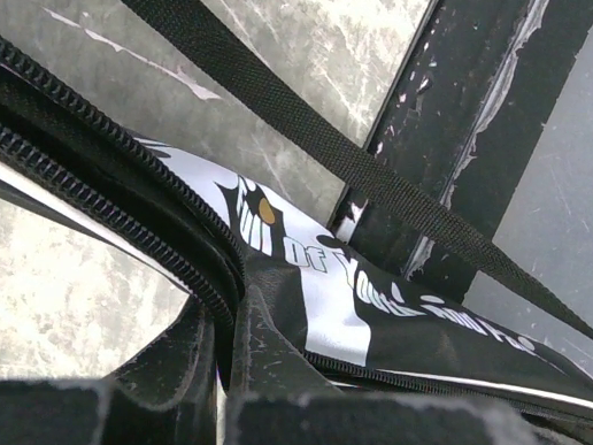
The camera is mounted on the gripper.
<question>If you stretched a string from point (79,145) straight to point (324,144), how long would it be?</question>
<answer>About 256mm, straight-line.</answer>
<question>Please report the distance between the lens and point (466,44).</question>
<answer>Point (466,44) sits about 360mm away.</answer>
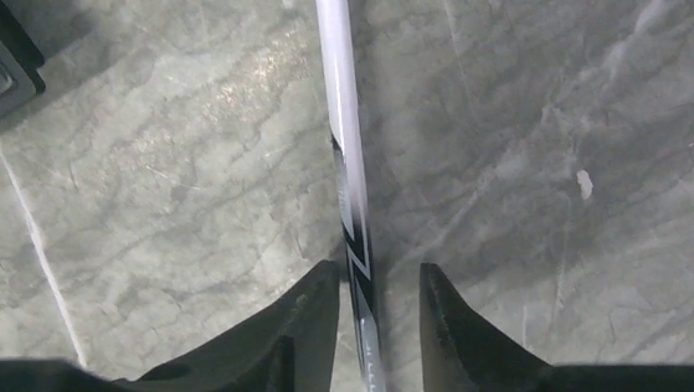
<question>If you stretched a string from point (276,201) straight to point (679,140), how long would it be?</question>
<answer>About 105mm, straight-line.</answer>
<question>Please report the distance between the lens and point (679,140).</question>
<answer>Point (679,140) sits about 127mm away.</answer>
